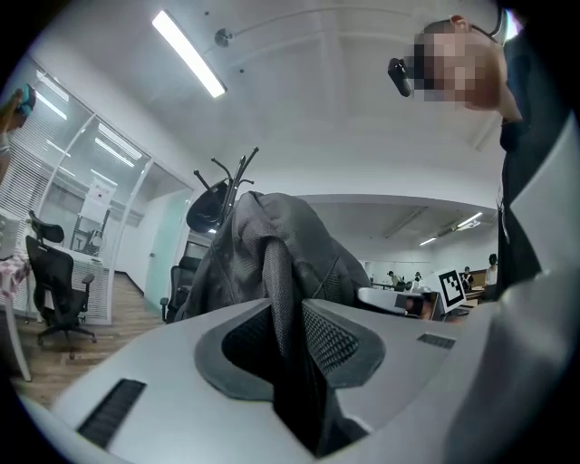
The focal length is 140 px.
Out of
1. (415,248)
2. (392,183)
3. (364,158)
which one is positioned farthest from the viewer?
(415,248)

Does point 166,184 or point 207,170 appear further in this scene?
point 207,170

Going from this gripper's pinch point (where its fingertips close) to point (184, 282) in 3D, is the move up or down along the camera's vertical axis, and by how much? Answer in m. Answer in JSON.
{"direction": "down", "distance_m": 0.606}

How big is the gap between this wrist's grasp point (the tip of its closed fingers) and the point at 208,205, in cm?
62.7

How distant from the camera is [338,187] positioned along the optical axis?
161.0 cm

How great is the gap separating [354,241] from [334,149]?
3911mm

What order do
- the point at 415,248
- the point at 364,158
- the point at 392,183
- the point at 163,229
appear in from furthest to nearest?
the point at 415,248
the point at 163,229
the point at 364,158
the point at 392,183

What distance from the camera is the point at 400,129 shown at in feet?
5.228

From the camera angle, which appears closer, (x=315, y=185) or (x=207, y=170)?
(x=315, y=185)

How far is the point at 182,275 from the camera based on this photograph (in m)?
1.477

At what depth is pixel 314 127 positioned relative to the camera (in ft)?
6.717

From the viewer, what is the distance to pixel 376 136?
1748mm

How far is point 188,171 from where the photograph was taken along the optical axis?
2018 millimetres

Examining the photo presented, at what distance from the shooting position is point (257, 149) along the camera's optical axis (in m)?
0.559

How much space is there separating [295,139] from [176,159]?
6.868 feet

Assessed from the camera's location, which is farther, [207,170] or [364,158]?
[207,170]

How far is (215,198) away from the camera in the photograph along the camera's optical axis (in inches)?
23.31

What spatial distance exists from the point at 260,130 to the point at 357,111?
172.8 cm

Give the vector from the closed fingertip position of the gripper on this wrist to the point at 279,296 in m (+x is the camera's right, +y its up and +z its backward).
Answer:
(-0.015, 0.001, 0.007)

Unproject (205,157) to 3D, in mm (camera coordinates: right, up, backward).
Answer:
(-1657, 1487, -2299)

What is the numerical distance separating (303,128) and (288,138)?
1.056ft

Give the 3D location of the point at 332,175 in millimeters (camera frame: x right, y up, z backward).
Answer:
(588, 750, -1706)

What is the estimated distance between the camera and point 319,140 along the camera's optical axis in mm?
2020

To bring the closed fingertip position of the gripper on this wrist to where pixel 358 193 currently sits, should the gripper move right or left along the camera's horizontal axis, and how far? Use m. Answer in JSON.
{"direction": "right", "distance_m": 0.834}

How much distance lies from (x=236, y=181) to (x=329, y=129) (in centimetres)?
225.6

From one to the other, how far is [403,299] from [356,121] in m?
2.779

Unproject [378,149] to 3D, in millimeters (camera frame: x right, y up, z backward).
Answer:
(1353, 1223, -1654)
